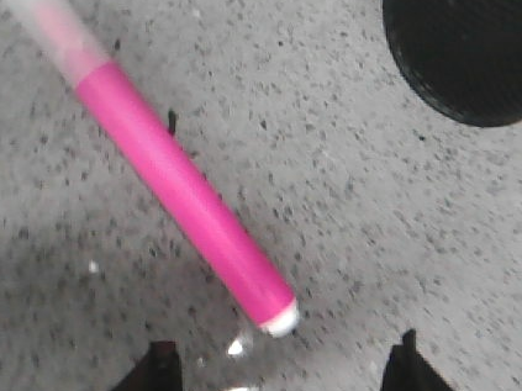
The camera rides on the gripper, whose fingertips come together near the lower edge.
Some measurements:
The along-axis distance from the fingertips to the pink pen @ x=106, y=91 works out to 9 cm.
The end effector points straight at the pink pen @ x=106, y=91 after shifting 5 cm to the left and 4 cm up.
